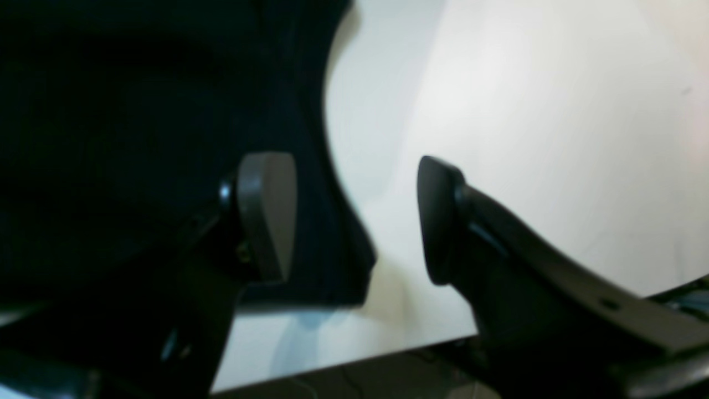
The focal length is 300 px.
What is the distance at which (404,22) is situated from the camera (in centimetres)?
21.7

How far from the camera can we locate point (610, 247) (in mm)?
291

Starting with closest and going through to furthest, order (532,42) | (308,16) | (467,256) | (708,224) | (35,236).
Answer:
(467,256), (35,236), (308,16), (532,42), (708,224)

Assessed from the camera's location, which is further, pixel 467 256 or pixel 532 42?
pixel 532 42

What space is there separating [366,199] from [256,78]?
9.7 centimetres

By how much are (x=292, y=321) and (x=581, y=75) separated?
343 millimetres

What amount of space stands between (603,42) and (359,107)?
0.300 meters

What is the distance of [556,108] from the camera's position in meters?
0.276

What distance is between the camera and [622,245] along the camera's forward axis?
29.9cm

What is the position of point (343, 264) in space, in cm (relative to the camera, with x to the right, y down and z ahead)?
(-0.8, 3.9, 18.6)

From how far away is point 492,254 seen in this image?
71mm

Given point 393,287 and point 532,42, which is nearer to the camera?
point 393,287

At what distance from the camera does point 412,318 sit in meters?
0.203

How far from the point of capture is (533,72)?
26.7 cm

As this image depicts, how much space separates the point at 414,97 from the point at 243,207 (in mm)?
171

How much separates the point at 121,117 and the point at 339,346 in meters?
0.170

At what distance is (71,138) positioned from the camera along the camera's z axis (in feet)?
0.463

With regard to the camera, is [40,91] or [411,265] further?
[411,265]

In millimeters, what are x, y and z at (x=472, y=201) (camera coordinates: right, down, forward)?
(32, 0, 83)

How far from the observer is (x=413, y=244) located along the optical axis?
0.680 ft

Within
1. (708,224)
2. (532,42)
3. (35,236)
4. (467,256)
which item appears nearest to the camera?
(467,256)

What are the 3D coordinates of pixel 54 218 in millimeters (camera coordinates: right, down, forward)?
(-137, 8, 136)
